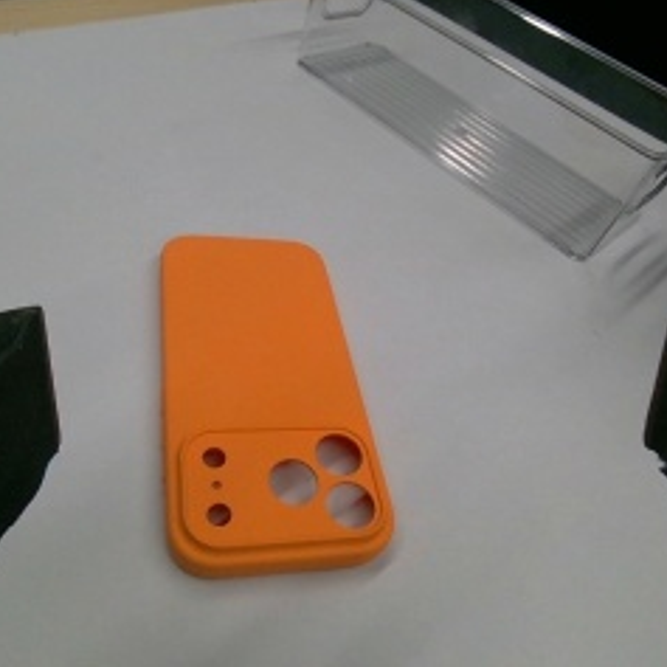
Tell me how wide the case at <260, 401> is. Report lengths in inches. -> Around 3.0 inches
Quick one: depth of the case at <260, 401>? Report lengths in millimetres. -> Around 225 millimetres
